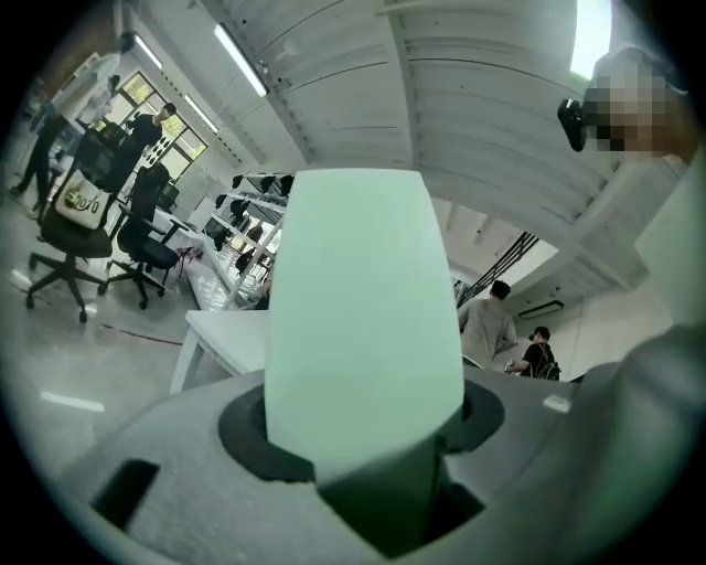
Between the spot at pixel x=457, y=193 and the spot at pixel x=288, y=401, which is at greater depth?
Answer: spot at pixel x=457, y=193
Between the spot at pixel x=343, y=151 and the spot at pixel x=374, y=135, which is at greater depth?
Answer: spot at pixel x=343, y=151
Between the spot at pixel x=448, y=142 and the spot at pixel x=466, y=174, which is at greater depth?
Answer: spot at pixel x=466, y=174
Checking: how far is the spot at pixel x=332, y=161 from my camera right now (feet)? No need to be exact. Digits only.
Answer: 8
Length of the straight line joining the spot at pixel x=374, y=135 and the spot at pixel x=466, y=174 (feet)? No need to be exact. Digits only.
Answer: 4
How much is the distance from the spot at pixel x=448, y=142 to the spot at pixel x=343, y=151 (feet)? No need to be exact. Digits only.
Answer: 5
